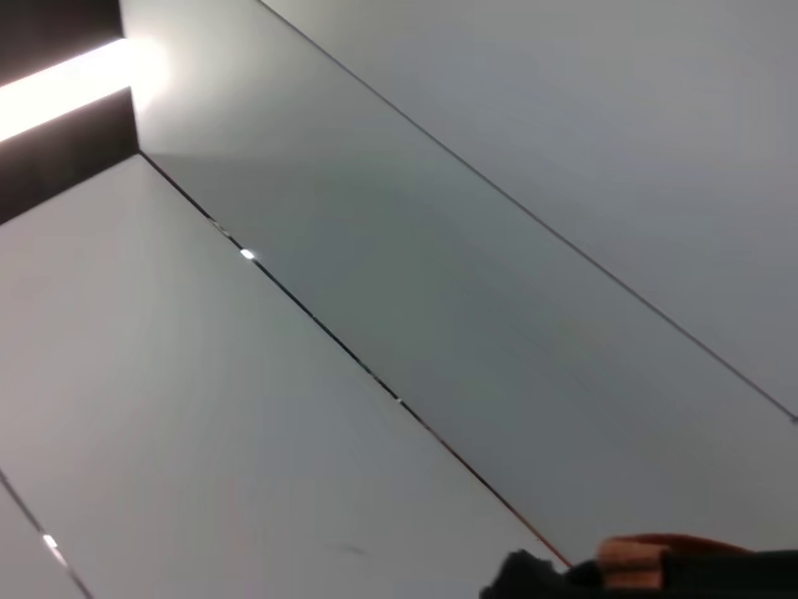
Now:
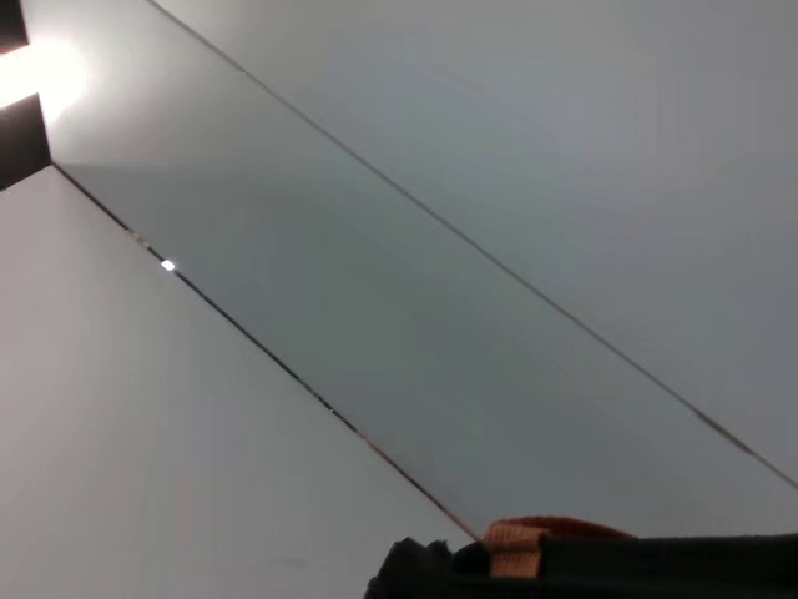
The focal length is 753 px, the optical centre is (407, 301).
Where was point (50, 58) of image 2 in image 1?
[142, 50]
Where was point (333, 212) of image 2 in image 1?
[411, 205]
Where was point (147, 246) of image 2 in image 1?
[228, 235]
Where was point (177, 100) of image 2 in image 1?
[263, 92]
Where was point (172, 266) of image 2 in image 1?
[251, 255]
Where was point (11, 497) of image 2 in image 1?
[93, 471]
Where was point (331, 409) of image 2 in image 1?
[399, 402]
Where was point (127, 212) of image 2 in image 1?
[210, 202]
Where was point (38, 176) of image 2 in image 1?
[125, 164]
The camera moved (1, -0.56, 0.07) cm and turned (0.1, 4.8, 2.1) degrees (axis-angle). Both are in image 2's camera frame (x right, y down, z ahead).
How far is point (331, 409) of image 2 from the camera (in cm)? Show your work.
Same point in image 1: (399, 402)
Lens distortion: small
With the camera's turn undone = (399, 402) rotated by (-0.1, -4.8, -2.1) degrees = (339, 405)
Disparity in x = 339 - 331 = 8 px, too small to triangulate
Depth by eye ≈ 93.5 cm
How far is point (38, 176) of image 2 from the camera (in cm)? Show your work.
Same point in image 1: (125, 164)
Lens distortion: small
With the camera's turn undone = (125, 164) rotated by (-0.1, -4.8, -2.1) degrees = (46, 172)
Disparity in x = 46 - 38 = 8 px, too small to triangulate
Depth by eye ≈ 105.5 cm
